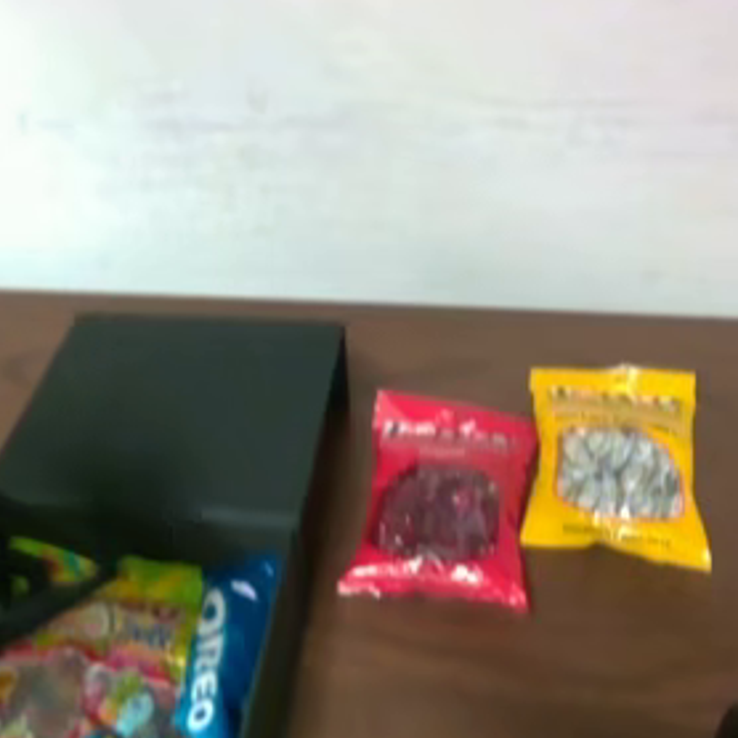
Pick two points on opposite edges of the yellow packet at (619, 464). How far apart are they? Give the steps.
Real span ≈ 9.4 cm
Opposite edges: (539, 460), (690, 469)
Span in the image = √((690 − 539)² + (469 − 460)²) = 151 px
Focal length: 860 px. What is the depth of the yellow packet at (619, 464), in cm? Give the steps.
Depth = focal length × real span / span in the image = 860 × 9.4 / 151 = 53.5 cm
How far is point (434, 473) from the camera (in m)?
0.566
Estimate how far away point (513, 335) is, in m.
0.693
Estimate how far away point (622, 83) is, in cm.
60.3
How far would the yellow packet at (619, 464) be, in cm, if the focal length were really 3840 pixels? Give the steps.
Depth = focal length × real span / span in the image = 3840 × 9.4 / 151 = 239.0 cm
